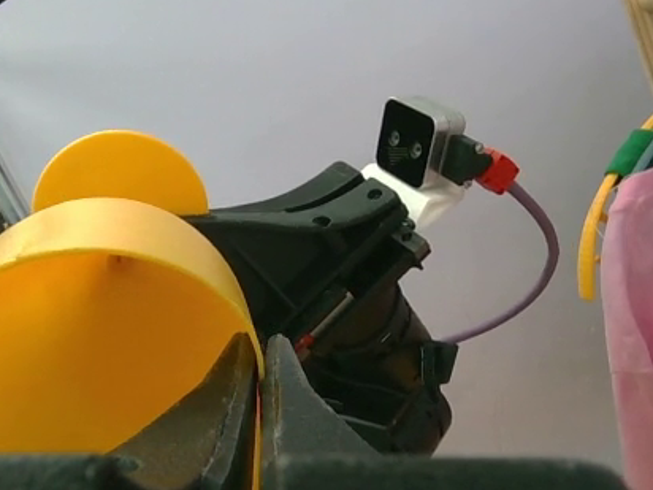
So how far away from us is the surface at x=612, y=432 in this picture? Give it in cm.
83.4 cm
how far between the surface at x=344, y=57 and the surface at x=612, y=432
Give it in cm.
60.3 cm
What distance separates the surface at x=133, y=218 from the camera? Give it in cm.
15.1 cm
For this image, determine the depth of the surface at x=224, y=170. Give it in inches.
33.0 in
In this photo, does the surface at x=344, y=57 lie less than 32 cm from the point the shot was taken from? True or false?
false
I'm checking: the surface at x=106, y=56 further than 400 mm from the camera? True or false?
true
